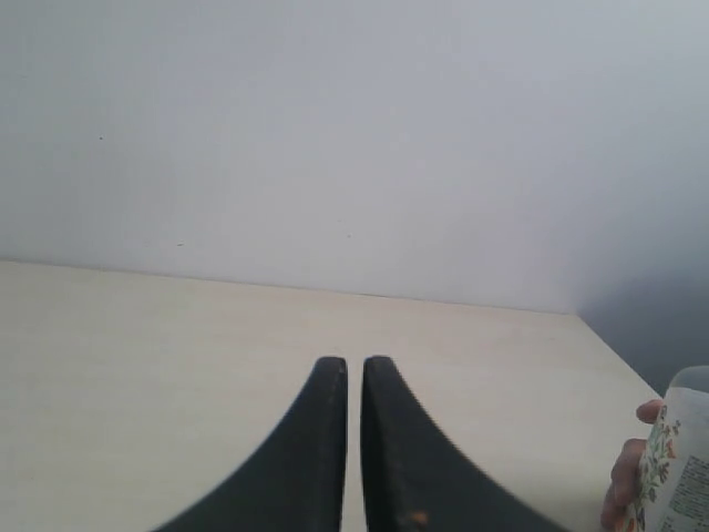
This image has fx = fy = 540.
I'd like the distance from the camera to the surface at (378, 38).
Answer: 612 mm
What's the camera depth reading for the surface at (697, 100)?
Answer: 672 mm
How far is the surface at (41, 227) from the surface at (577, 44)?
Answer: 668 mm
